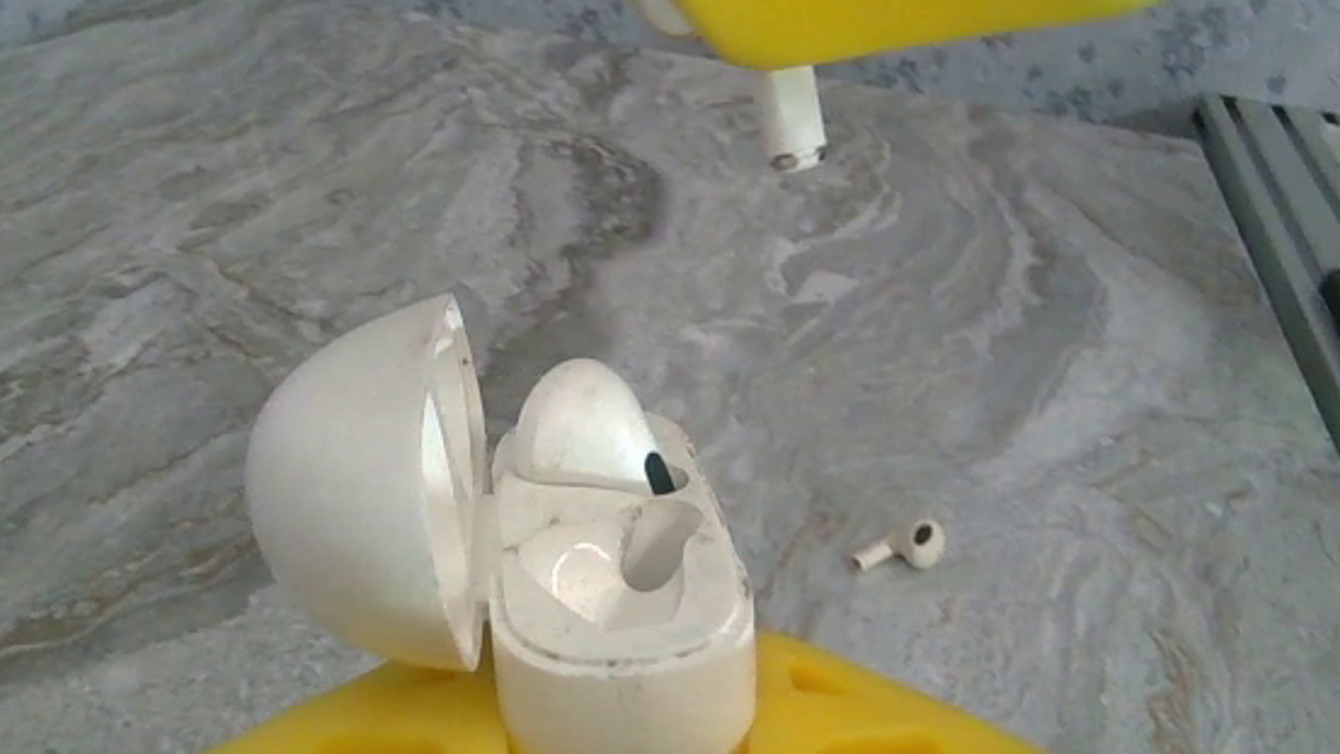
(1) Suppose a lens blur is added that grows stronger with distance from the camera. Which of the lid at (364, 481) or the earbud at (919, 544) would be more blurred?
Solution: the earbud
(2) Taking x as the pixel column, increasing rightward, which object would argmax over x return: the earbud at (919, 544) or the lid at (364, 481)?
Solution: the earbud
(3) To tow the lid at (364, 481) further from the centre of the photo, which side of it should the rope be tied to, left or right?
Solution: left
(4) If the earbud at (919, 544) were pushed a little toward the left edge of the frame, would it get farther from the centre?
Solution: no
